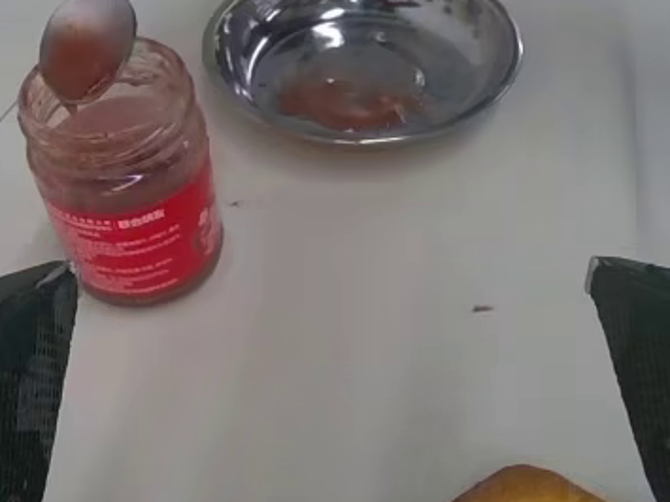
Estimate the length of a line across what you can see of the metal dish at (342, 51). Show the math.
Real span ≈ 13.4 cm
Edge pixels: (204, 51), (519, 51)
Span in pixels = 519 − 204 = 315 px
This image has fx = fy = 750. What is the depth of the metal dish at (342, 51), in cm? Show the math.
Depth = focal length × real span / span in pixels = 750 × 13.4 / 315 = 31.9 cm
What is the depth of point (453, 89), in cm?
32.4
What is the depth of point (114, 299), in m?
0.254
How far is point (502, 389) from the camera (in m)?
0.229
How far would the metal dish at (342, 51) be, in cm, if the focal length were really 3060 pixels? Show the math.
Depth = focal length × real span / span in pixels = 3060 × 13.4 / 315 = 130.2 cm
